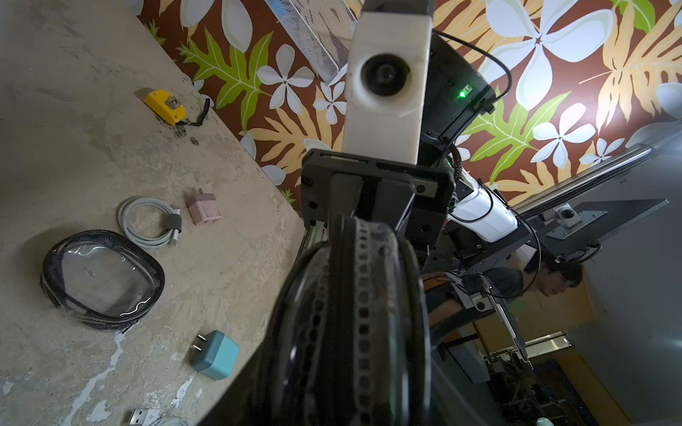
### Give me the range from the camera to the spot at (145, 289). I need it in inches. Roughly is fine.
12

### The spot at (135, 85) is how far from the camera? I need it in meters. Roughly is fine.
0.43

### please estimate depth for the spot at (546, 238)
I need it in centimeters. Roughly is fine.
68

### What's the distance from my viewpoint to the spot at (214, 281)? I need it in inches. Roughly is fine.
15

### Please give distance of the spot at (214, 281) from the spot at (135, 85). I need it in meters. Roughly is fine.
0.36

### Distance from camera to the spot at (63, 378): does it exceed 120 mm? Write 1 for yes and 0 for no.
1

